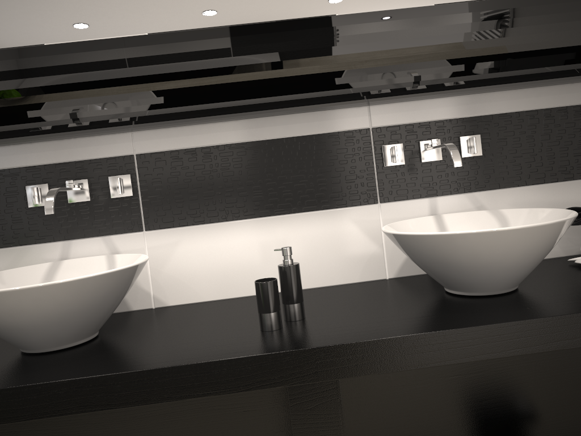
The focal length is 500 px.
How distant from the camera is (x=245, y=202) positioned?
182 cm

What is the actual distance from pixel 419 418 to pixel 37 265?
1387mm

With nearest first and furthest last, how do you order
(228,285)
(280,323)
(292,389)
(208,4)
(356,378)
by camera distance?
(292,389)
(280,323)
(208,4)
(356,378)
(228,285)

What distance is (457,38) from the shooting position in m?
1.60

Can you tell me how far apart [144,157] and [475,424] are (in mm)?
1461

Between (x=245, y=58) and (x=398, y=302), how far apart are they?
34.7 inches

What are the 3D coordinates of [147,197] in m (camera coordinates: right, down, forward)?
(-0.51, -0.02, 1.80)

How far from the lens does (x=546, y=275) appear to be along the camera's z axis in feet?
5.31

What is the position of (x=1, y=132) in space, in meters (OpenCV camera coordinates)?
(-0.94, -0.22, 1.64)

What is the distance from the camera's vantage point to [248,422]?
5.43ft

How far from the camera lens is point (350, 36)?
157cm

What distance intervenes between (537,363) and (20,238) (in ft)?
6.04

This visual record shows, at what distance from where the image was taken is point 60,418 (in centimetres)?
163

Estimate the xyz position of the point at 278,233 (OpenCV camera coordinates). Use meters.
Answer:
(-0.04, 0.12, 1.83)

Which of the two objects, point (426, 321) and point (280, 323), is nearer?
point (426, 321)

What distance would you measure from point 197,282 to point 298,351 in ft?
2.42

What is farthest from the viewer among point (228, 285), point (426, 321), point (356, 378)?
point (228, 285)

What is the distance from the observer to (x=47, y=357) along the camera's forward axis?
135 cm

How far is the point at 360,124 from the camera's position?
6.01ft

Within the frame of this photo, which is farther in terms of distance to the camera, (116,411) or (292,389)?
(116,411)

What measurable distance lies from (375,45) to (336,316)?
843 mm

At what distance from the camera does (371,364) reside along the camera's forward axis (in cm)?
119
